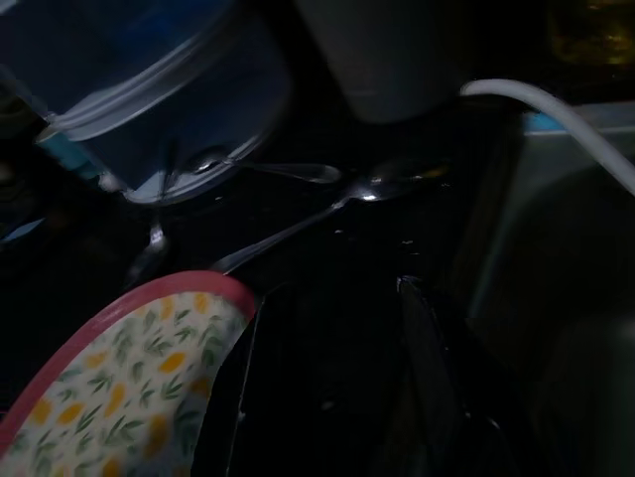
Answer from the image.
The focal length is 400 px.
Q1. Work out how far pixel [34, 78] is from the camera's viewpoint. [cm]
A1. That's 36.4 cm.

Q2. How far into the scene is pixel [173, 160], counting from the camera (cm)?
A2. Maybe 41.4 cm.

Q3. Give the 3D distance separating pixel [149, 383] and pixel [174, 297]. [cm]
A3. About 6.1 cm, straight-line.

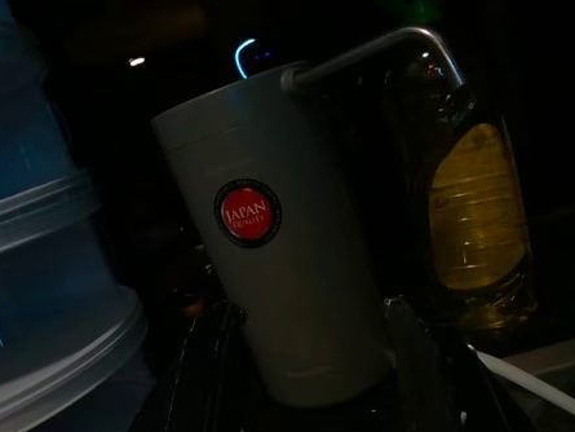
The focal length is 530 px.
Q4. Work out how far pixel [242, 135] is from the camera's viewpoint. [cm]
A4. That's 34.3 cm.

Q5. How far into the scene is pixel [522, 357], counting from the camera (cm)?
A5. Maybe 40.6 cm.

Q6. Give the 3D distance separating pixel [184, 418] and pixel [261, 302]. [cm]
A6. About 30.4 cm, straight-line.

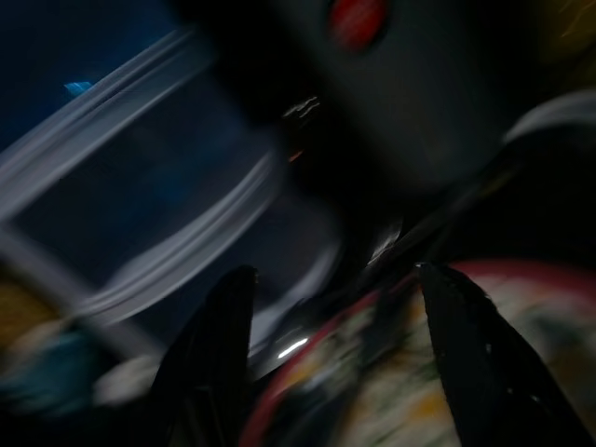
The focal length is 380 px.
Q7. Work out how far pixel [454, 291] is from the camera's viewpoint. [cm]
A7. That's 8.8 cm.

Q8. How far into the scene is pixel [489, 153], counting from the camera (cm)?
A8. Maybe 31.5 cm.

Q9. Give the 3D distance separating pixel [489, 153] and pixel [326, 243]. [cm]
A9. About 15.6 cm, straight-line.

